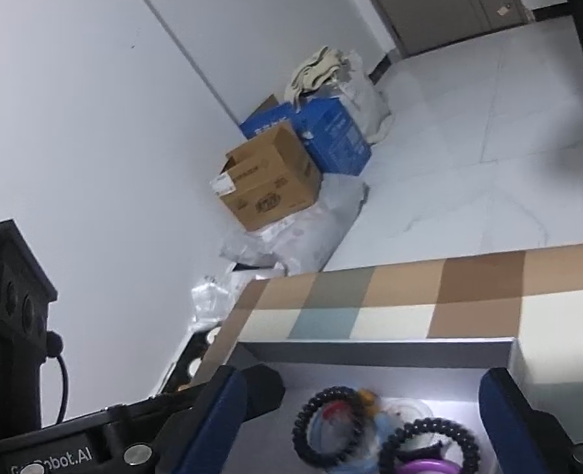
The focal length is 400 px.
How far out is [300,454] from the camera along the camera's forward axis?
206 mm

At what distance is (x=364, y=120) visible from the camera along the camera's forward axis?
58.99 inches

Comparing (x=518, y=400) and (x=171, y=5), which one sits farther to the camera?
(x=171, y=5)

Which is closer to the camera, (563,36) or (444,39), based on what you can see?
(563,36)

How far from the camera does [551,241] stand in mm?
718

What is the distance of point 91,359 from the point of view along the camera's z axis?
3.052ft

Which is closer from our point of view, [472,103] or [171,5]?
[171,5]

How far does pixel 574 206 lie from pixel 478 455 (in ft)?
2.67

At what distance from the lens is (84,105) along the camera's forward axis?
0.99 m

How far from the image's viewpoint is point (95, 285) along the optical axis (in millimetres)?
974

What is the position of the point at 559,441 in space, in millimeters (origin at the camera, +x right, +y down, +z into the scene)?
(55, 43, 63)

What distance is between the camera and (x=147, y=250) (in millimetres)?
1099

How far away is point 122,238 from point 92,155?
0.810 ft

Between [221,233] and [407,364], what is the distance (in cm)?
114.4

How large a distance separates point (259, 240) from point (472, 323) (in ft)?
3.28

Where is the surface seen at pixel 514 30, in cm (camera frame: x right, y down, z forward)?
(117.3, -119.4, 176.7)

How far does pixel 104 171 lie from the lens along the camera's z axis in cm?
102.6
